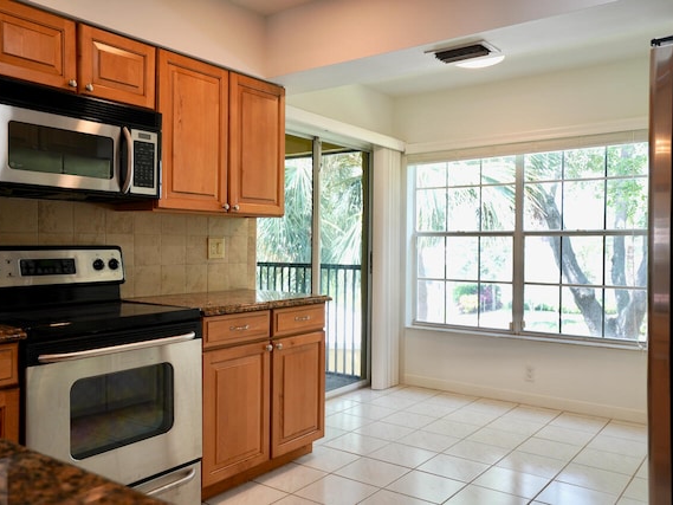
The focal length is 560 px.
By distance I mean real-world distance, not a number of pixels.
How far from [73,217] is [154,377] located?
88 cm

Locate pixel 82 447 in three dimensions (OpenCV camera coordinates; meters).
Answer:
(-0.91, 0.70, 2.02)

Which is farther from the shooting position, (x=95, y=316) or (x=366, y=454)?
(x=366, y=454)

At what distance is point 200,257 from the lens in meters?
3.19

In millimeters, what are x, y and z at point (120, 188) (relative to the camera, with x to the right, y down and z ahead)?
(-929, -274, 2417)

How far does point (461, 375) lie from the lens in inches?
179

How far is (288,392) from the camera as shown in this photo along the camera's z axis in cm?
292

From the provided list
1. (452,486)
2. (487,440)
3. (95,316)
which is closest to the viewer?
(95,316)

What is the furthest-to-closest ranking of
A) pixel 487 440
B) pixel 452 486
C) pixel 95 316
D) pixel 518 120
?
pixel 518 120 > pixel 487 440 > pixel 452 486 > pixel 95 316

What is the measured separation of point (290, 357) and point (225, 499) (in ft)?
2.42

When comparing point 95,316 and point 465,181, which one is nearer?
point 95,316

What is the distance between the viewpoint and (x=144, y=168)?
2.52m

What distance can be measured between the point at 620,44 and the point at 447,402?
2.73 m

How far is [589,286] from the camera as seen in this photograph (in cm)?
398

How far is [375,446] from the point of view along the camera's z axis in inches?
129

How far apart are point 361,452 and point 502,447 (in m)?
0.84

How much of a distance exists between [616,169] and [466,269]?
4.34ft

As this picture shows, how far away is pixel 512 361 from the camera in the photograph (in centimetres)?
429

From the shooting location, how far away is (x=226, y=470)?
258 centimetres

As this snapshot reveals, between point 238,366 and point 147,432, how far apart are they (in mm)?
531

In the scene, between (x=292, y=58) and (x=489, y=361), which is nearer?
(x=292, y=58)

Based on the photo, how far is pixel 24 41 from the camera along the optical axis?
6.99 feet

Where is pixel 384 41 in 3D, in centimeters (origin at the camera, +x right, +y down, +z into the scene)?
(24, -102, 272)
